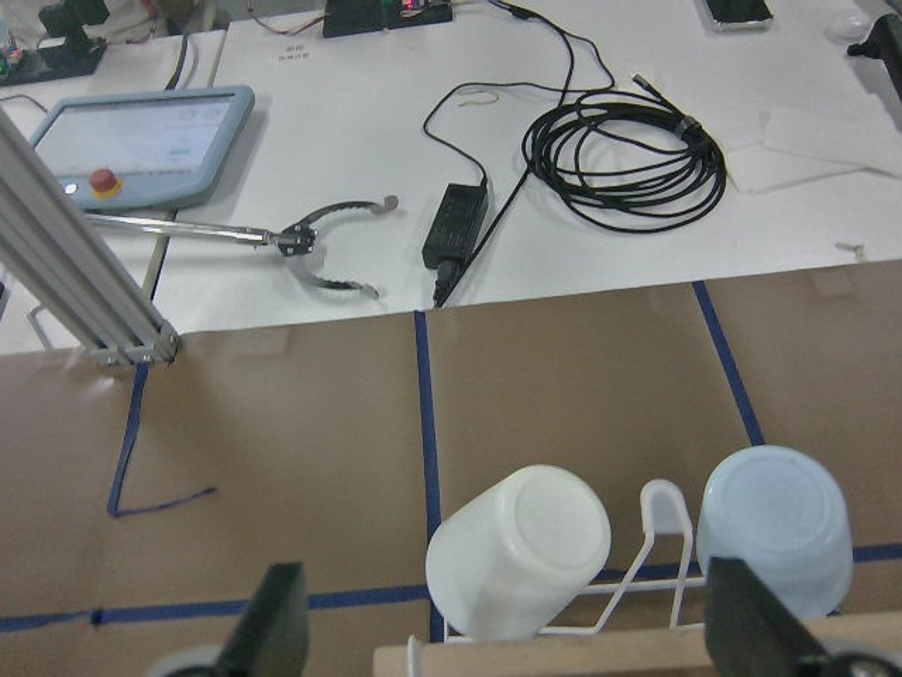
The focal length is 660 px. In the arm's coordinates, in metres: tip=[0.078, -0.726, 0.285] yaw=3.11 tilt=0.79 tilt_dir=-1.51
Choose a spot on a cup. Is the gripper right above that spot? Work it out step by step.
Cup: pixel (512, 557)
Where the gripper would land: (516, 671)
Offset right in the image ~ 0.000 m
Offset up in the image ~ 0.049 m
Image right, in the arm's axes = (cos(yaw), sin(yaw)) = (cos(3.11), sin(3.11)) = (-1.000, 0.032)
Image up, in the arm's axes = (-sin(yaw), cos(yaw)) = (-0.032, -1.000)
Move = offset right * image right + offset up * image up = 0.000 * (-1.000, 0.032) + 0.049 * (-0.032, -1.000) = (-0.002, -0.049) m
New position = tip + move = (0.078, -0.726) + (-0.002, -0.049) = (0.076, -0.775) m
Length of the move = sqrt((-0.002)**2 + (-0.049)**2) = 0.049 m
Lined up (within 0.02 m)? 0.049 >= 0.02, so no
